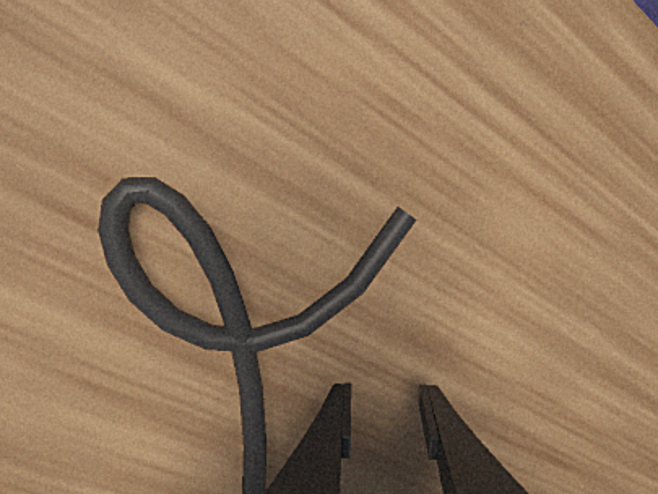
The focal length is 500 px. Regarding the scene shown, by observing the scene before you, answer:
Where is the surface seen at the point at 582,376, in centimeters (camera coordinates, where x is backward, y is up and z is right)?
(-17.7, -4.5, 9.0)

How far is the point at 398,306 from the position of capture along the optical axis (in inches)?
5.94

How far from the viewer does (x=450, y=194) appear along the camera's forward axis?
0.468 feet

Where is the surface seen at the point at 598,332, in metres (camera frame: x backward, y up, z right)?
(-0.172, -0.029, 0.094)

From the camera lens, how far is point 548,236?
6.09 inches

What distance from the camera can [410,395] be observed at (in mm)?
163

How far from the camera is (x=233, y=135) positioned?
0.125 metres

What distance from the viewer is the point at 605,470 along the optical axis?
0.638ft

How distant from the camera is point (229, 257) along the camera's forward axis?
0.135 meters

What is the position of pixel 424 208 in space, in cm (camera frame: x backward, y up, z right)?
(-14.2, 1.1, 2.8)

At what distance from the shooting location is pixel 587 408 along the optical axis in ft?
0.597

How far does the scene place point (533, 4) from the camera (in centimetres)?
12.9
